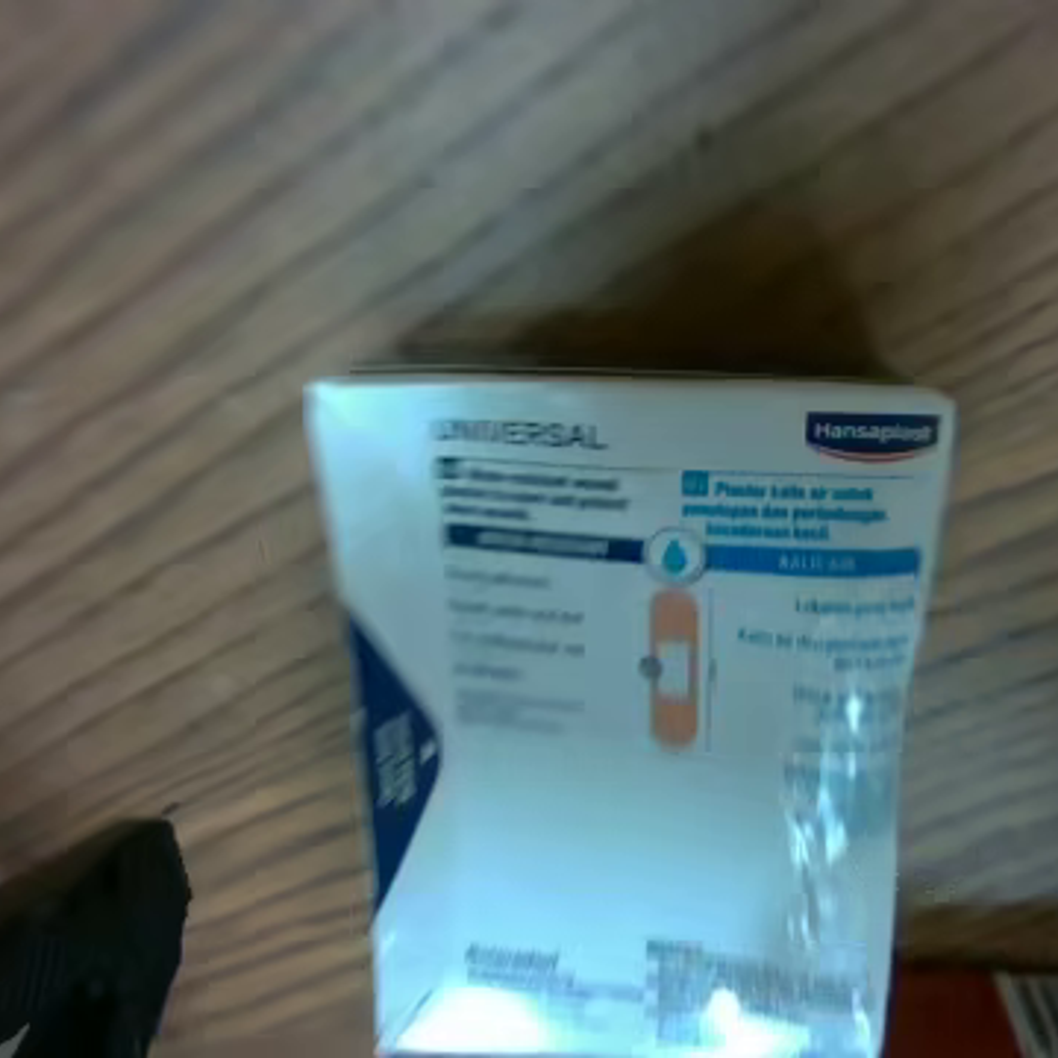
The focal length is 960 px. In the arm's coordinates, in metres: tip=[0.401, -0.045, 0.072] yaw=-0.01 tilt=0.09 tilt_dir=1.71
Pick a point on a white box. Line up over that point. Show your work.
White box: at (636, 548)
Spot straight below the gripper: (628, 690)
Error right in the image ≈ 0.001 m
Error up in the image ≈ 0.021 m
Image right, in the arm's axes = (cos(yaw), sin(yaw)) = (cos(-0.01), sin(-0.01)) = (1.000, -0.010)
Image up, in the arm's axes = (-sin(yaw), cos(yaw)) = (0.010, 1.000)
Move = error right × image right + error up × image up = 0.001 × (1.000, -0.010) + 0.021 × (0.010, 1.000) = (0.001, 0.021) m
Target = tip + move = (0.401, -0.045) + (0.001, 0.021) = (0.402, -0.024) m
Distance to move = √(0.001² + 0.021²) = 0.021 m
Lined up to begin with (within 0.02 m)? 0.021 ≥ 0.02, so no
